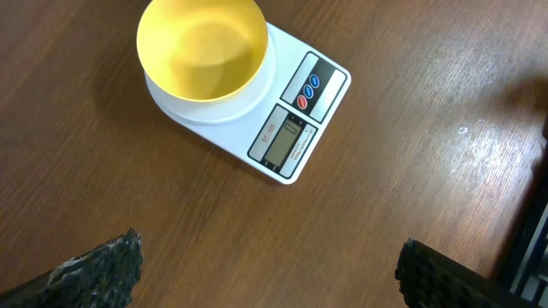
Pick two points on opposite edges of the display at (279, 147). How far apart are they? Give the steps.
Physical size ≈ 5.1 cm
Edges: (271, 163), (294, 123)
Size in the image = √((294 − 271)² + (163 − 123)²) = 46 px
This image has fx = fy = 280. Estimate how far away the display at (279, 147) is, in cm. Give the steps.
Depth = focal length × physical size / size in the image = 280 × 5.1 / 46 = 31.0 cm
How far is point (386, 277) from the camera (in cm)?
31.5
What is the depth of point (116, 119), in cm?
32.7
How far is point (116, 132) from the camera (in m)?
0.326
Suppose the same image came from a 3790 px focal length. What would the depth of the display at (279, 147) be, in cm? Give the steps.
Depth = focal length × physical size / size in the image = 3790 × 5.1 / 46 = 420.2 cm
